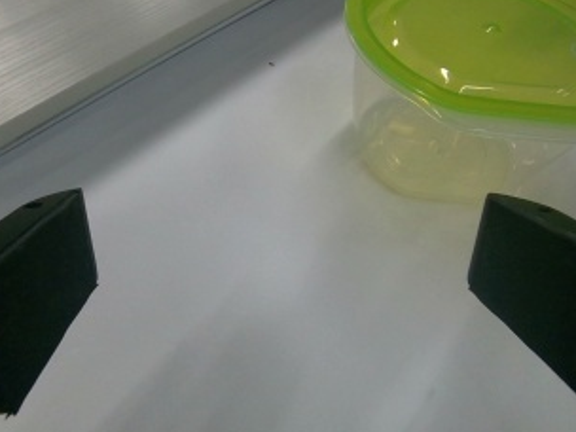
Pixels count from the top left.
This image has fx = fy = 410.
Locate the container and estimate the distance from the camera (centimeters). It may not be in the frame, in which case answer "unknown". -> 497,86, 13.0 centimeters
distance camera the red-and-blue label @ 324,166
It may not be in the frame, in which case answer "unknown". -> unknown
